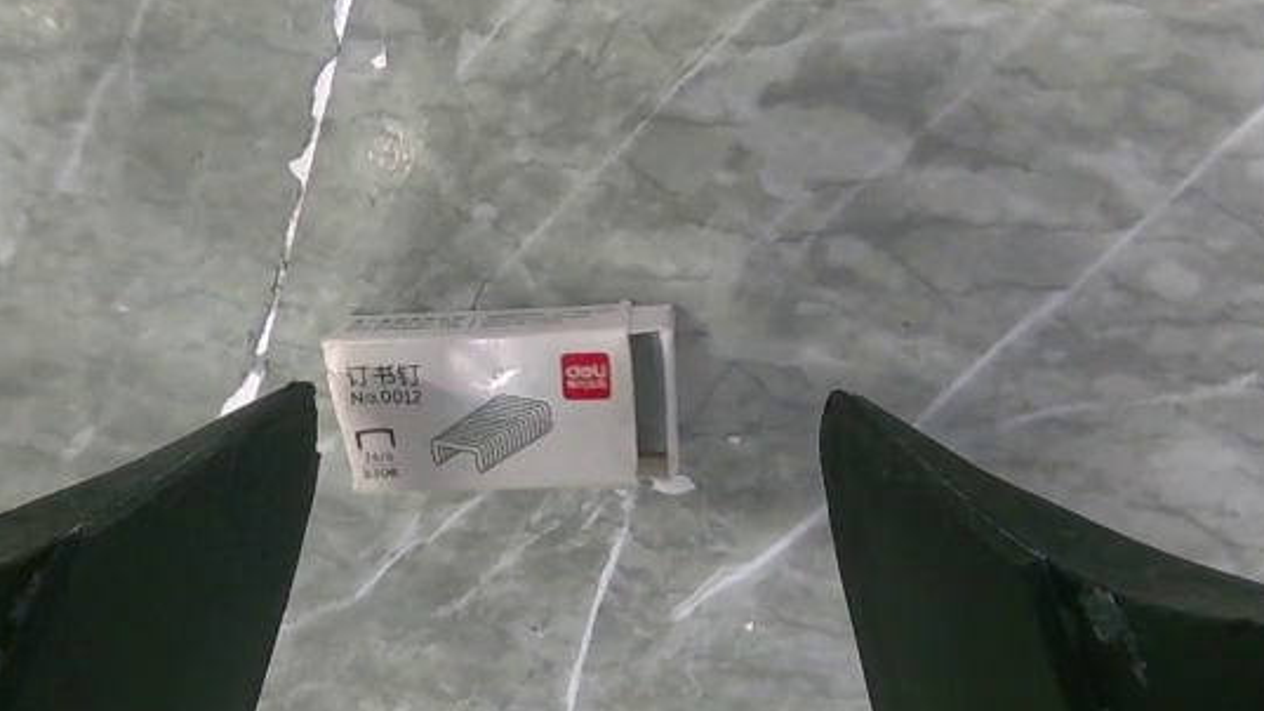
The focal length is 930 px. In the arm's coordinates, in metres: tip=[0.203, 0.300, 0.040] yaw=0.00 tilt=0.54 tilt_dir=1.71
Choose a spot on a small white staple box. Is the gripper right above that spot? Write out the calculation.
Small white staple box: at (483, 396)
Where the gripper would land: (573, 383)
Gap right in the picture ≈ -0.015 m
Gap up in the picture ≈ -0.003 m
Picture right, in the arm's axes = (cos(yaw), sin(yaw)) = (cos(0.00), sin(0.00)) = (1.000, 0.000)
Picture up, in the arm's axes = (-sin(yaw), cos(yaw)) = (0.000, 1.000)
Move = gap right × picture right + gap up × picture up = -0.015 × (1.000, 0.000) + (-0.003) × (0.000, 1.000) = (-0.015, -0.003) m
Target = tip + move = (0.203, 0.300) + (-0.015, -0.003) = (0.188, 0.297) m
Length of the move = √((-0.015)² + (-0.003)²) = 0.015 m
Lined up (within 0.02 m)? 0.015 < 0.02, so yes
